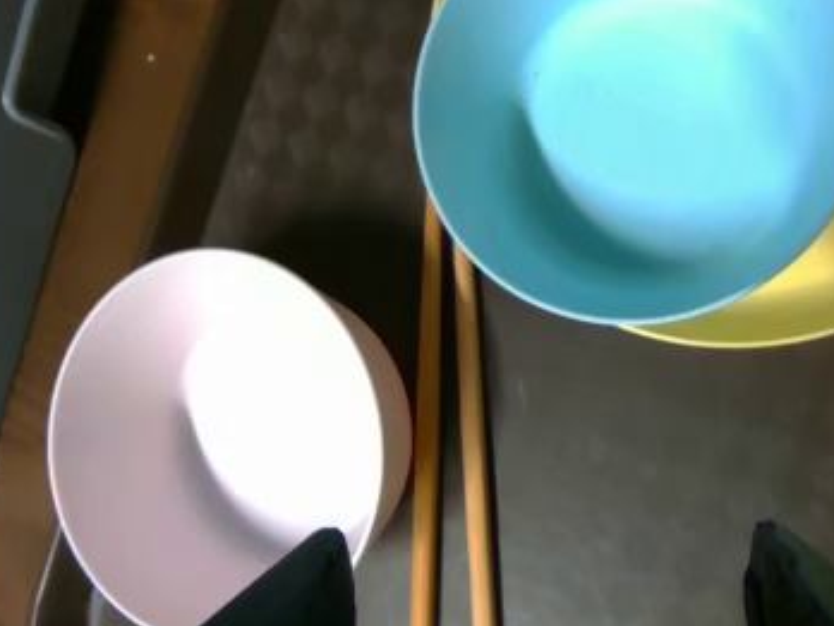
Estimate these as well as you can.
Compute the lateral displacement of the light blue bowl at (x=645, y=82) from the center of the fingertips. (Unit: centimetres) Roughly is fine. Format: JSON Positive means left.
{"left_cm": -3}

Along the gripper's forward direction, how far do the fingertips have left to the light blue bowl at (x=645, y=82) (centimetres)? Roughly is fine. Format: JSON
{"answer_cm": 18}

